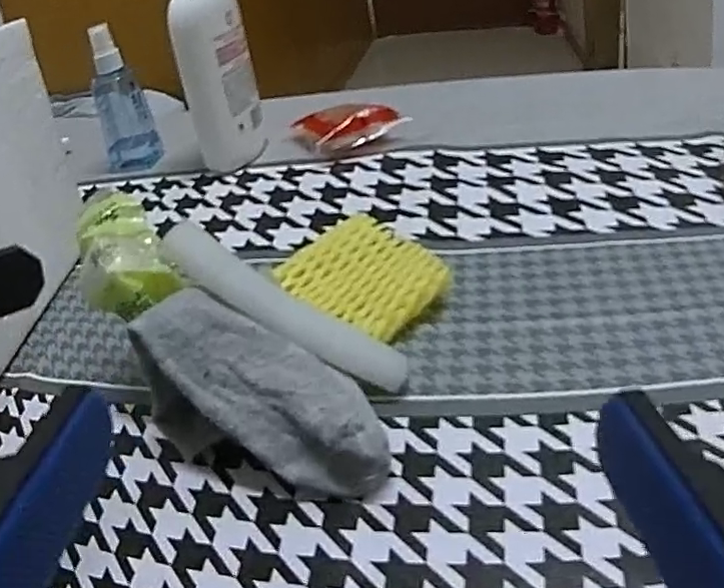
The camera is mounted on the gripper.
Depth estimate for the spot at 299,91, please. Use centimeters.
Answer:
235.5 cm
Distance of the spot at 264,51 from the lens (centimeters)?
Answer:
199.1 cm
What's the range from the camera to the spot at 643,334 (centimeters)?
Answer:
24.7 cm
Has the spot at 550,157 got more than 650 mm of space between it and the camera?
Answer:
no
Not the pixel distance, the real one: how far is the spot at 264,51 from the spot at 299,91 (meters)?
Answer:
0.376 m
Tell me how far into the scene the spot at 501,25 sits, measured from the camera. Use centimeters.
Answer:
361.0 cm
